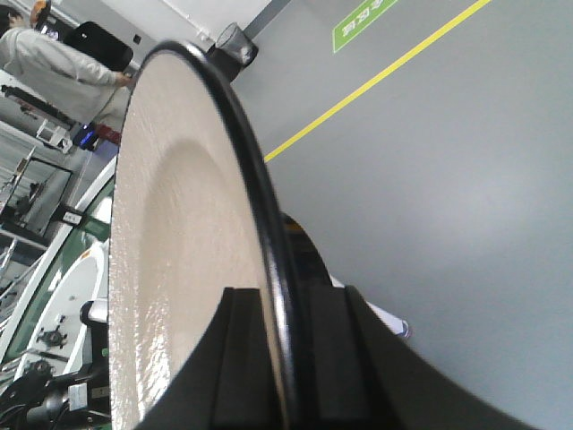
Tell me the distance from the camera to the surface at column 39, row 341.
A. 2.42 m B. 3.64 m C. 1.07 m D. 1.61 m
D. 1.61 m
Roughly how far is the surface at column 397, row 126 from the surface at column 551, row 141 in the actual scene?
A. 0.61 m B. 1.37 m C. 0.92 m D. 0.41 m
A. 0.61 m
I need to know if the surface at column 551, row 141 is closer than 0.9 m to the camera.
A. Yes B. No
B. No
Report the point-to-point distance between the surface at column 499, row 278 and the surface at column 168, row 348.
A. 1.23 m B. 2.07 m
A. 1.23 m
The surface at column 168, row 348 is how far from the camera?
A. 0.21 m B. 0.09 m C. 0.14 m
A. 0.21 m
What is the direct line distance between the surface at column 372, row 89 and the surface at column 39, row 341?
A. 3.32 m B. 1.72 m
B. 1.72 m
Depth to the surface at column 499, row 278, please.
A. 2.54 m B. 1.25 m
B. 1.25 m
